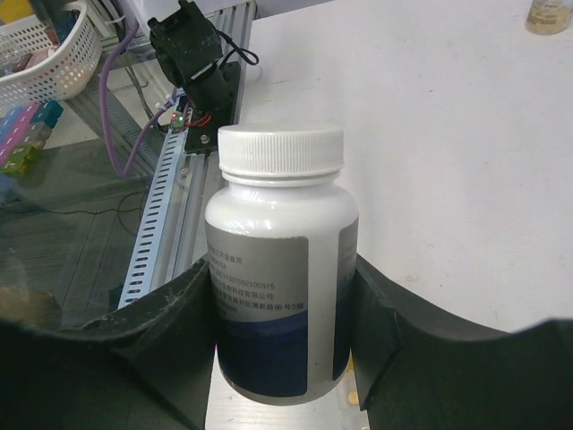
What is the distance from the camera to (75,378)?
0.05 meters

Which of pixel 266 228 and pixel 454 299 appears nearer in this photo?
pixel 266 228

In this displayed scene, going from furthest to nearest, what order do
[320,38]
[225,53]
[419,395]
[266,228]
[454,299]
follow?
[225,53] → [320,38] → [454,299] → [266,228] → [419,395]

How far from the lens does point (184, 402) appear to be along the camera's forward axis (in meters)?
0.09

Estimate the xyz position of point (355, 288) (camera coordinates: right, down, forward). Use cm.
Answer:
(2.3, 2.4, 11.9)

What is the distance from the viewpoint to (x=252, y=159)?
94 mm

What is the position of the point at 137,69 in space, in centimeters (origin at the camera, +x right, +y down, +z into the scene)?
(-33.4, -32.8, 76.7)

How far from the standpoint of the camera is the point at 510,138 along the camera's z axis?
0.39 m

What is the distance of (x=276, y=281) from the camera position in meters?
0.10

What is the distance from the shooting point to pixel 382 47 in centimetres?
53.6

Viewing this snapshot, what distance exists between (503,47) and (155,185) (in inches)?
20.55

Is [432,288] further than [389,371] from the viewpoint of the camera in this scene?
Yes

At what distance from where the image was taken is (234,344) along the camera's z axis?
0.362ft

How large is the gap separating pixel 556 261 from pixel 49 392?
38.3 centimetres

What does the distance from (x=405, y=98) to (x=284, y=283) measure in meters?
0.44

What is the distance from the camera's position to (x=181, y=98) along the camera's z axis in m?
0.60

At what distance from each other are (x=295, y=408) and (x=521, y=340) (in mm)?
302
